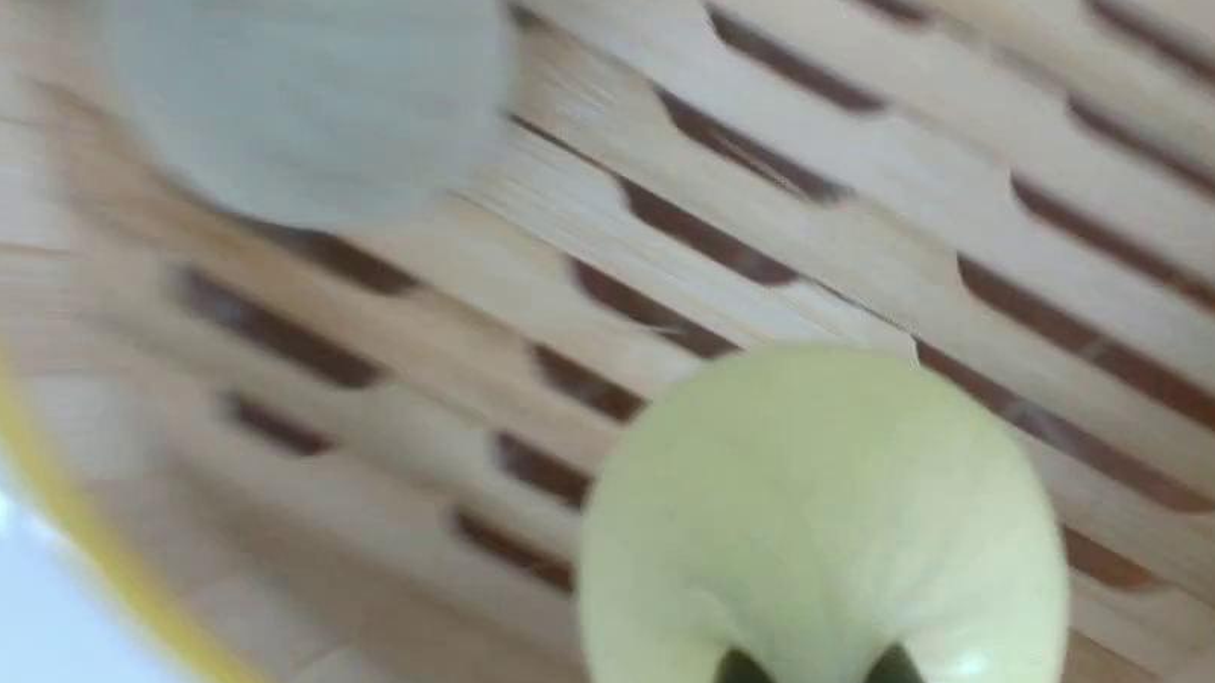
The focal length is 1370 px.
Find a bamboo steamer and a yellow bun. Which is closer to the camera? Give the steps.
Bamboo steamer: pixel (1188, 147), depth ≈ 22.2 cm
Yellow bun: pixel (823, 524), depth ≈ 11.8 cm
Compare the depths: 11.8 < 22.2
Closer to the camera: yellow bun
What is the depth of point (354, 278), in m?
0.23
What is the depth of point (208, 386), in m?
0.23
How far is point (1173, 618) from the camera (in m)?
0.23
